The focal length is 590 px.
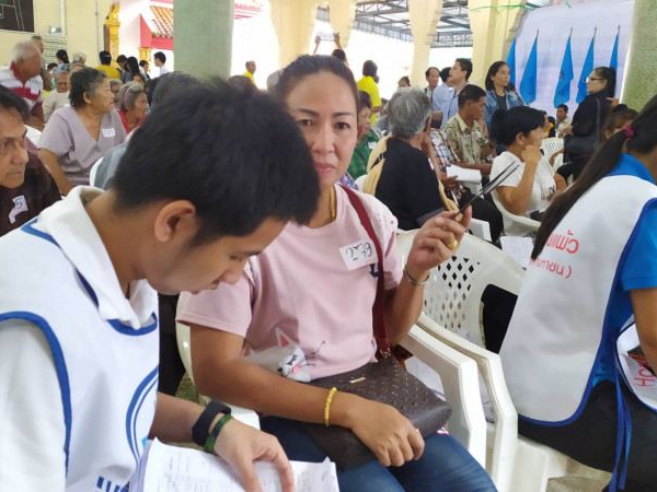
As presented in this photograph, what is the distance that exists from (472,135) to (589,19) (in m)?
6.37

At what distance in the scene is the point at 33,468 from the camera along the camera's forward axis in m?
0.62

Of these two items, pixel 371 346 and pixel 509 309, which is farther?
pixel 509 309

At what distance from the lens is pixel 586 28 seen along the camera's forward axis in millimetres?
9466

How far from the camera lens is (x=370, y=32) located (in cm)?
2658

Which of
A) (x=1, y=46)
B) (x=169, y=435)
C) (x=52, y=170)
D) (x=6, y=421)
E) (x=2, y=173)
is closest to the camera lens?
(x=6, y=421)

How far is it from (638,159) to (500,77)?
14.5ft

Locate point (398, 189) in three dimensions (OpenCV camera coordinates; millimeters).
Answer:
(339, -274, 2863)

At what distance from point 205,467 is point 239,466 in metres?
0.06

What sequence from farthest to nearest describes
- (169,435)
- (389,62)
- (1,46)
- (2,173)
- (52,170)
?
(389,62), (1,46), (52,170), (2,173), (169,435)

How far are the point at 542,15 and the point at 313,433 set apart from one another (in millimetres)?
10864

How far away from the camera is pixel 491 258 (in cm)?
213

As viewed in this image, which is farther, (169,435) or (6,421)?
(169,435)

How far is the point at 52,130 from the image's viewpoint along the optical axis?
11.6ft

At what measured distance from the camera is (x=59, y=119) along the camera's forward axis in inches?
141

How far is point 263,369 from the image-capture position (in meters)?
1.27

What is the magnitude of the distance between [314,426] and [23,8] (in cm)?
1349

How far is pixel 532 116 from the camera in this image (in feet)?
11.8

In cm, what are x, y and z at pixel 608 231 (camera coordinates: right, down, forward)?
(67, -4, 140)

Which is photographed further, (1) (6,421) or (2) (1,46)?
(2) (1,46)

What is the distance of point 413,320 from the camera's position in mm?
1542

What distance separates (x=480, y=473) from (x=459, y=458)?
0.05 m

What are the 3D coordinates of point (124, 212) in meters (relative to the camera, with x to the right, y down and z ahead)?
(-0.26, -0.04, 0.77)
